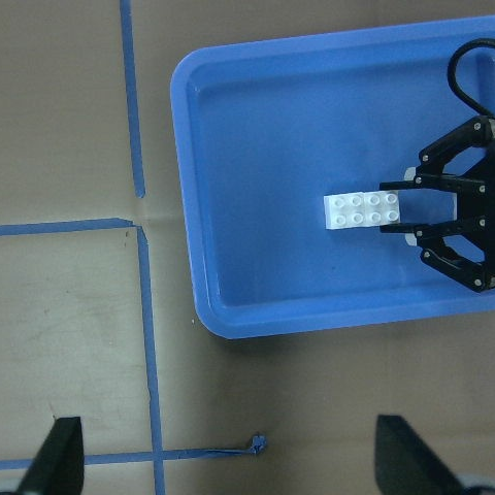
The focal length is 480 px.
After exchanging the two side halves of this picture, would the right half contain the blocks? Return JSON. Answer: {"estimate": "no"}
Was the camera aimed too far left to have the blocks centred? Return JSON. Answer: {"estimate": "yes"}
